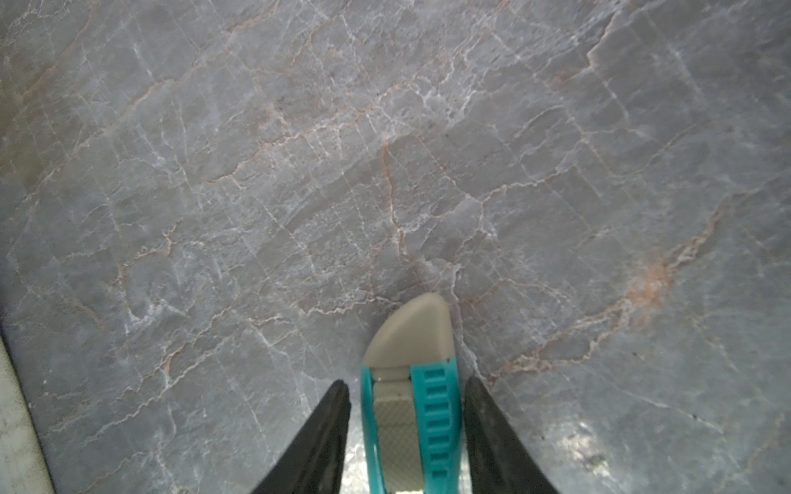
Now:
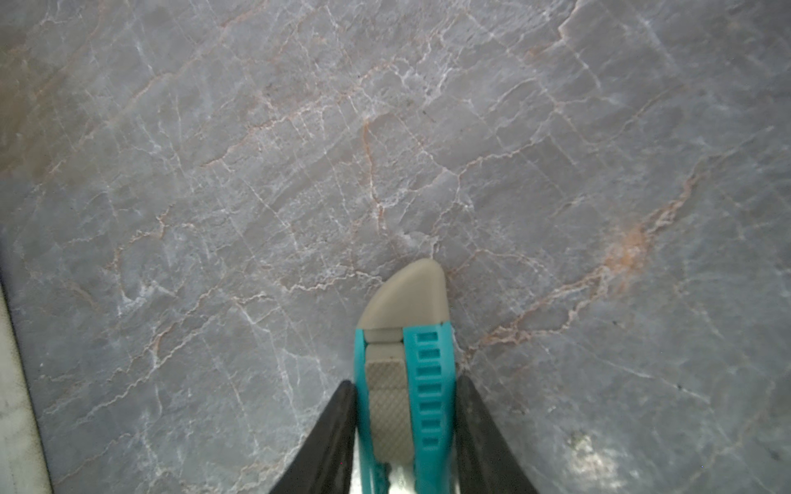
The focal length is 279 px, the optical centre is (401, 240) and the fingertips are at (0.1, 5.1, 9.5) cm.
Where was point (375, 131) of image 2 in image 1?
[395, 152]
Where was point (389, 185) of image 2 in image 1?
[409, 210]
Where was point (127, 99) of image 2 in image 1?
[125, 106]
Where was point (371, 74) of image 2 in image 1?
[391, 92]
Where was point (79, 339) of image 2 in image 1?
[84, 357]
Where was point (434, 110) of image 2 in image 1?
[457, 134]
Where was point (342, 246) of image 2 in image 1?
[362, 271]
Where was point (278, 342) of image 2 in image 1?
[296, 365]
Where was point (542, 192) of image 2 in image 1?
[567, 222]
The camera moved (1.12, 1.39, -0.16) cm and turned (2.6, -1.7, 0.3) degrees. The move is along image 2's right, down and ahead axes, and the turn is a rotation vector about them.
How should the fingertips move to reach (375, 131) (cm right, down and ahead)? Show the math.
In image 1: (395, 152)
Lens distortion: small
Corrected for the turn = (395, 152) rotated by (-2.6, 1.7, -0.3) degrees = (403, 166)
Disparity in y = 166 − 131 = 35 px
Pixels from centre = 166 − 240 = -74 px
Depth = (focal length × move down − pixels from centre × move ahead) ÷ disparity = (279 × 1.39 − (-74) × (-0.16)) ÷ 35 = (387.81 − 11.84) ÷ 35 = 375.97 ÷ 35 = 10.7 cm
Right of the camera ≈ -1.0 cm
Down from the camera ≈ -3.9 cm
Offset = (right, down, depth) − fingertips = (-1.0, -3.9, 10.7) − (0.1, 5.1, 9.5) = (-1.1, -9.0, 1.2) cm
Between the fingers? no
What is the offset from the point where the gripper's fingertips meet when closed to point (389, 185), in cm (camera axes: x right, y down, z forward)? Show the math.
In image 1: (409, 210)
Lens distortion: small
Corrected for the turn = (409, 210) rotated by (-2.6, 1.7, -0.3) degrees = (417, 223)
Disparity in y = 223 − 185 = 38 px
Pixels from centre = 223 − 240 = -17 px
Depth = (focal length × move down − pixels from centre × move ahead) ÷ disparity = (279 × 1.39 − (-17) × (-0.16)) ÷ 38 = (387.81 − 2.72) ÷ 38 = 385.09 ÷ 38 = 10.1 cm
Right of the camera = (x − centre x) × depth ÷ focal length = (389 − 401) × 10.1 ÷ 279 = -0.4 cm
Down from the camera = (y − centre y) × depth ÷ focal length = (185 − 240) × 10.1 ÷ 279 = -2.0 cm
Offset = (right, down, depth) − fingertips = (-0.4, -2.0, 10.1) − (0.1, 5.1, 9.5) = (-0.5, -7.1, 0.6) cm
Between the fingers? no
